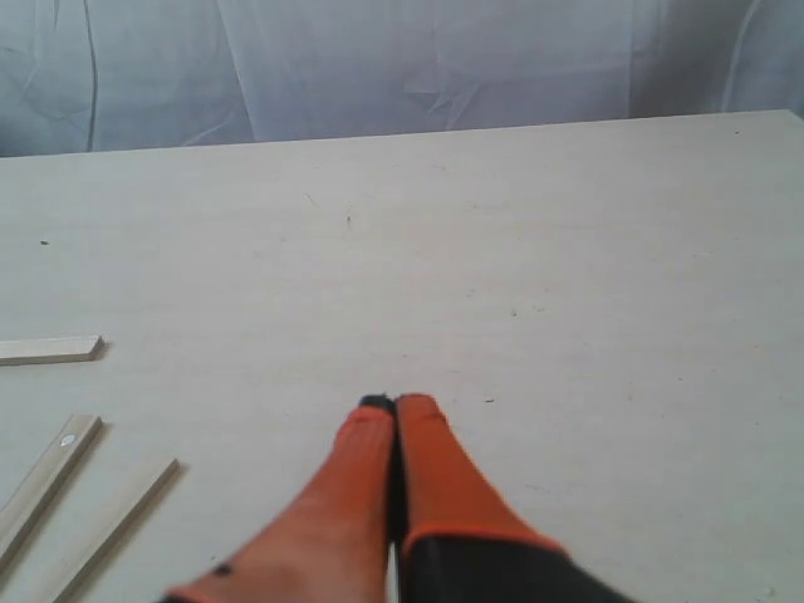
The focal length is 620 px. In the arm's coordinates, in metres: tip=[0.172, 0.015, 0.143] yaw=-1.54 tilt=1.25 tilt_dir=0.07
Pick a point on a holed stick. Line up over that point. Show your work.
Holed stick: pixel (44, 484)
Spot straight below the gripper: below the image
Gap right in the image ≈ -0.205 m
Gap up in the image ≈ 0.114 m
Image right, in the arm's axes = (cos(yaw), sin(yaw)) = (cos(-1.54), sin(-1.54)) = (0.031, -1.000)
Image up, in the arm's axes = (-sin(yaw), cos(yaw)) = (1.000, 0.031)
Move = gap right × image right + gap up × image up = -0.205 × (0.031, -1.000) + 0.114 × (1.000, 0.031) = (0.108, 0.209) m
Target = tip + move = (0.172, 0.015) + (0.108, 0.209) = (0.280, 0.224) m
Distance to move = √(0.108² + 0.209²) = 0.235 m
Already lined up (within 0.02 m)? 0.235 ≥ 0.02, so no
